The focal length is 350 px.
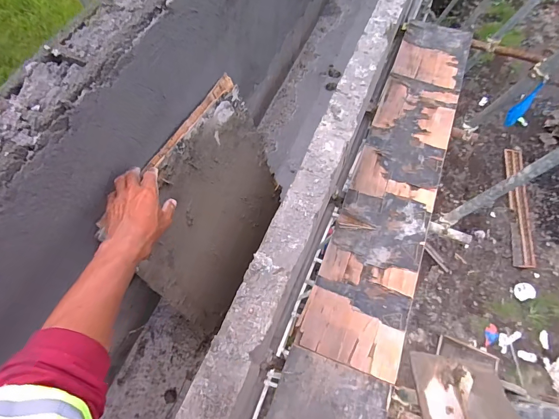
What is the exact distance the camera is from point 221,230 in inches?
34.97

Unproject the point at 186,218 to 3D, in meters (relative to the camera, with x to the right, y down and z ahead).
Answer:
(-0.203, 0.019, 0.768)

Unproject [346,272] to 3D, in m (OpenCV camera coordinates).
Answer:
(0.283, 0.265, 1.480)

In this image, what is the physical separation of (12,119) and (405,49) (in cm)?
208.5

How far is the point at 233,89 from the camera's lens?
87.0cm

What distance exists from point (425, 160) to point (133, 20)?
1.483 m

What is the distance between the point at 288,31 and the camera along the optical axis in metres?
1.238

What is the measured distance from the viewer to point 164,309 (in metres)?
0.999

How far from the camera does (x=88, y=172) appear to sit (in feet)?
1.782

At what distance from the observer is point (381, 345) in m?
1.338

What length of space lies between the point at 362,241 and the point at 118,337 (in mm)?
1027

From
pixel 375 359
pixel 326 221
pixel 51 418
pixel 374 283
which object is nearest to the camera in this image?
pixel 51 418

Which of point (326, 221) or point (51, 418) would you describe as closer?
point (51, 418)

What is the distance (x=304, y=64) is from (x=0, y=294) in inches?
51.27

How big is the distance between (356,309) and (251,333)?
0.773 m

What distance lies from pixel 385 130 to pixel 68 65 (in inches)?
61.28

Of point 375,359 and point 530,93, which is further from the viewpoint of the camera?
point 530,93

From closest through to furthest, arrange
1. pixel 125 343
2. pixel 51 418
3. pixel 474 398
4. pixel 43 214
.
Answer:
1. pixel 51 418
2. pixel 43 214
3. pixel 474 398
4. pixel 125 343

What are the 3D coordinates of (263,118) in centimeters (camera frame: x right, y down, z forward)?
(-6.0, -34.2, 132.5)

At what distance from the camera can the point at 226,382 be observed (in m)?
0.684

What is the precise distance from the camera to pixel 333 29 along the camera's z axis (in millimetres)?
1557

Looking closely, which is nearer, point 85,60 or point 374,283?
point 85,60

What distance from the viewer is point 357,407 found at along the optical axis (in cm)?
125.8
